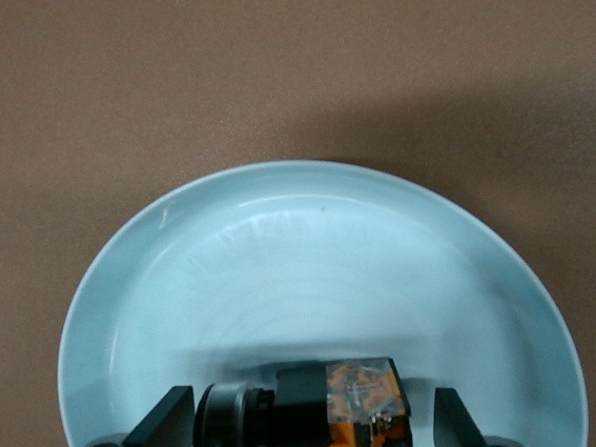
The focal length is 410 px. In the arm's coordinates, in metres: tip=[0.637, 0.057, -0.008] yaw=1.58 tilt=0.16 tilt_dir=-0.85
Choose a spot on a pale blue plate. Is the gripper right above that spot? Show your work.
Pale blue plate: pixel (316, 241)
Going straight down, the gripper lands at: (314, 409)
Error right in the image: about 0.006 m
Error up in the image: about 0.071 m
Image right, in the arm's axes = (cos(yaw), sin(yaw)) = (cos(1.58), sin(1.58)) = (-0.009, 1.000)
Image up, in the arm's axes = (-sin(yaw), cos(yaw)) = (-1.000, -0.009)
Move = error right * image right + error up * image up = 0.006 * (-0.009, 1.000) + 0.071 * (-1.000, -0.009) = (-0.071, 0.005) m
Goal = tip + move = (0.637, 0.057) + (-0.071, 0.005) = (0.566, 0.062) m
Distance to move = sqrt((-0.071)^2 + 0.005^2) = 0.071 m
Lined up (within 0.02 m)? 0.071 >= 0.02, so no
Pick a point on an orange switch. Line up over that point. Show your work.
Orange switch: pixel (316, 428)
Going straight down, the gripper lands at: (314, 409)
Error right in the image: about 0.008 m
Error up in the image: about 0.018 m, ignoring height (the point only appears below the landing spot because of the viewpoint)
Image right, in the arm's axes = (cos(yaw), sin(yaw)) = (cos(1.58), sin(1.58)) = (-0.009, 1.000)
Image up, in the arm's axes = (-sin(yaw), cos(yaw)) = (-1.000, -0.009)
Move = error right * image right + error up * image up = 0.008 * (-0.009, 1.000) + 0.018 * (-1.000, -0.009) = (-0.018, 0.008) m
Goal = tip + move = (0.637, 0.057) + (-0.018, 0.008) = (0.619, 0.065) m
Distance to move = sqrt((-0.018)^2 + 0.008^2) = 0.01970 m
Lined up to begin with (within 0.02 m)? 0.01970 < 0.02, so yes
